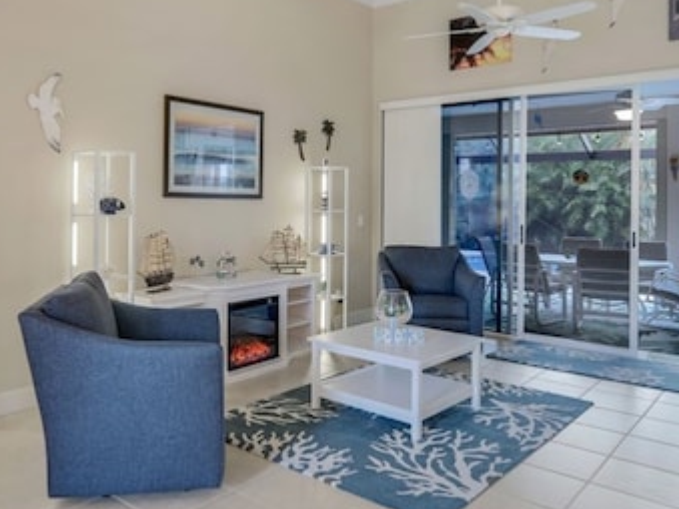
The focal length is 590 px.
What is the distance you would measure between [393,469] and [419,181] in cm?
393

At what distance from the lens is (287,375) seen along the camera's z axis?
472 centimetres

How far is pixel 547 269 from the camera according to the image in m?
5.83

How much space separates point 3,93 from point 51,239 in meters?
0.98

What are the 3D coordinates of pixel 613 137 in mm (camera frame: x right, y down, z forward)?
(2483, -1072, 5354)

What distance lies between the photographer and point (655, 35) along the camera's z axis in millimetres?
4946

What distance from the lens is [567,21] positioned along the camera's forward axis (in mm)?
5401

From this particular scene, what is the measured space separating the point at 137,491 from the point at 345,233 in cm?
362

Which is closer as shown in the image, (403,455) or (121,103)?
(403,455)

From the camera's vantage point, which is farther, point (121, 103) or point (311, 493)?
point (121, 103)

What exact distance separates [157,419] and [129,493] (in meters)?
0.39

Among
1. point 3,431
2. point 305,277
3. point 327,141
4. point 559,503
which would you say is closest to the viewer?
point 559,503

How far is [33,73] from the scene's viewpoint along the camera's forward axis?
12.4 feet

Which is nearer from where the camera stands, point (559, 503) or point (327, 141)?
point (559, 503)

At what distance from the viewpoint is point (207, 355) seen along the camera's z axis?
8.93 ft

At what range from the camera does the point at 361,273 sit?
6783 mm

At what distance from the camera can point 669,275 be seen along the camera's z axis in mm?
6741

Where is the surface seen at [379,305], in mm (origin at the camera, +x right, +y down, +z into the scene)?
(257, 322, 3865)

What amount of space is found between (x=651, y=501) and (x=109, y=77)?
164 inches

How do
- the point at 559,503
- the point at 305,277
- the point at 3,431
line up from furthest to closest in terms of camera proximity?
the point at 305,277 > the point at 3,431 > the point at 559,503

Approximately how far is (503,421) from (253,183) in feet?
9.74

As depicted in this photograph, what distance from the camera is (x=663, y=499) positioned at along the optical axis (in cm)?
284

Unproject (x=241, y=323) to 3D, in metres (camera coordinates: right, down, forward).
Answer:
(-0.77, 0.53, 4.69)
